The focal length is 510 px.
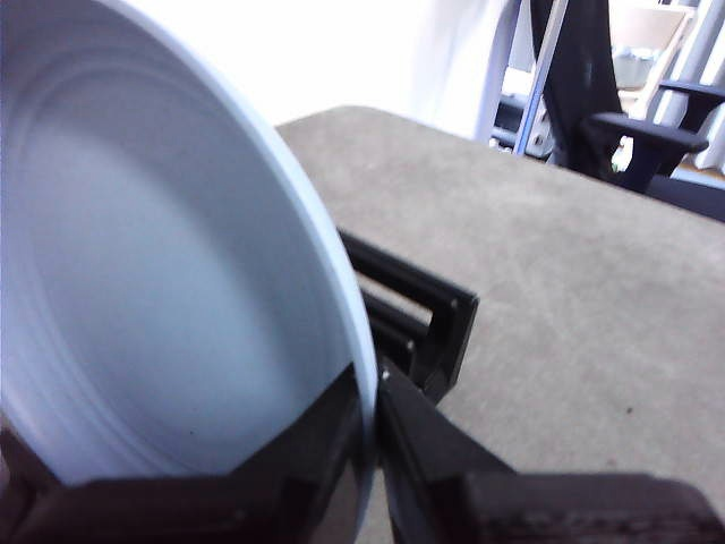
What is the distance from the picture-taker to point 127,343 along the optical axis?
0.574 ft

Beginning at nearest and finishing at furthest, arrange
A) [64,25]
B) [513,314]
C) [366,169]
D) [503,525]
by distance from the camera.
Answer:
[503,525], [64,25], [513,314], [366,169]

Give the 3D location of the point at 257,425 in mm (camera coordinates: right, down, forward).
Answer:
(-36, 48, 163)

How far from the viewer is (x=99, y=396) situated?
19.0cm

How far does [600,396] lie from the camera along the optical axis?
0.369 metres

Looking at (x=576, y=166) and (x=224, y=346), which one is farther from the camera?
(x=576, y=166)

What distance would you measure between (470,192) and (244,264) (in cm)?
50.5

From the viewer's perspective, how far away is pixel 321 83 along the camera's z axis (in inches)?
30.35

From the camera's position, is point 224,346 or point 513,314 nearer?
point 224,346

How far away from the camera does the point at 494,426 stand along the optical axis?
33.8 centimetres

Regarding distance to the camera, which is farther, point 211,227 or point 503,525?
point 211,227

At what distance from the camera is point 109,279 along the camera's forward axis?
16.8 centimetres

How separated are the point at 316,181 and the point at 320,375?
480 millimetres

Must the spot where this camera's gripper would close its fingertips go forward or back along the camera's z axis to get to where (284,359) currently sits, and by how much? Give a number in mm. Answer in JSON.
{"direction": "forward", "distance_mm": 20}

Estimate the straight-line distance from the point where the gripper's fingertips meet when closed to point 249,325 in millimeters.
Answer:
43

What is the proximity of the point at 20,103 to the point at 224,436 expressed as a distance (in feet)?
0.393

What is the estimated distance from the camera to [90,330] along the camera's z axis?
0.180 m

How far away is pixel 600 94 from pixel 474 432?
1384 millimetres

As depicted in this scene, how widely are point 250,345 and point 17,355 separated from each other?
0.097m

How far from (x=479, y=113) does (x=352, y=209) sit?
0.881 metres

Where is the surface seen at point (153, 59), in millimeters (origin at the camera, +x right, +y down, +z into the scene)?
(-54, -53, 128)

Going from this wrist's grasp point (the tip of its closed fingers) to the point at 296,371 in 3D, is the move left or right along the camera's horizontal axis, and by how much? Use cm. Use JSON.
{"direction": "left", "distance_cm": 2.2}

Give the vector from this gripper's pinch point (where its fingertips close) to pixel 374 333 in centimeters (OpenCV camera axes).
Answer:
(0.2, 0.8, 16.4)

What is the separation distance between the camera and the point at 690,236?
57.6 cm

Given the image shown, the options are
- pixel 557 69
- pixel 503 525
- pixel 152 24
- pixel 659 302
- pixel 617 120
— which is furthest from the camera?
pixel 557 69

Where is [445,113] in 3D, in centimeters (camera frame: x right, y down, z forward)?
(16.7, -35.6, 115.5)

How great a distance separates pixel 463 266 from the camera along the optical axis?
487 millimetres
